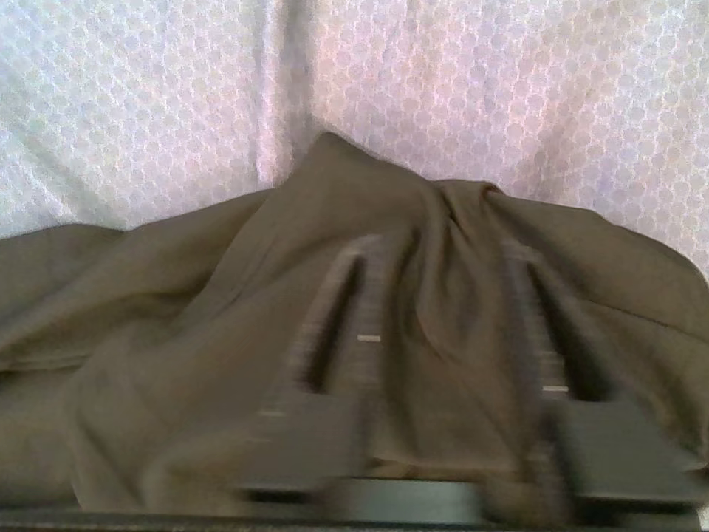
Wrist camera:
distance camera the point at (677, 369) About 15.1 centimetres.
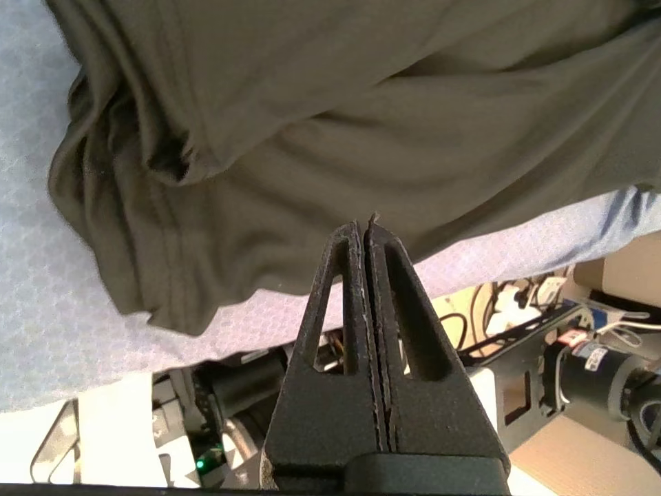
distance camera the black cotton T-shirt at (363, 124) About 23.5 centimetres.
